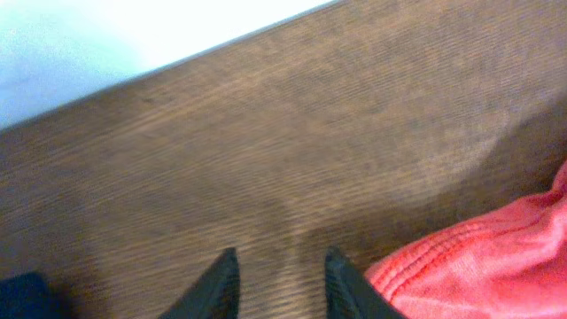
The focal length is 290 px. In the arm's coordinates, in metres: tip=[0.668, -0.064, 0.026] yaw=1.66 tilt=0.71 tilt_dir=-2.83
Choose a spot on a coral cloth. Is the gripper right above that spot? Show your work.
Coral cloth: pixel (483, 270)
Spot straight below the gripper: (294, 254)
Error right in the picture: about 0.064 m
Error up in the picture: about -0.003 m
Picture right, in the arm's axes = (cos(yaw), sin(yaw)) = (cos(1.66), sin(1.66)) = (-0.089, 0.996)
Picture up, in the arm's axes = (-sin(yaw), cos(yaw)) = (-0.996, -0.089)
Move = error right * picture right + error up * picture up = 0.064 * (-0.089, 0.996) + (-0.003) * (-0.996, -0.089) = (-0.003, 0.064) m
Goal = tip + move = (0.668, -0.064) + (-0.003, 0.064) = (0.665, 0.000) m
Distance to move = sqrt((-0.003)^2 + 0.064^2) = 0.064 m
Lined up (within 0.02 m)? 0.064 >= 0.02, so no
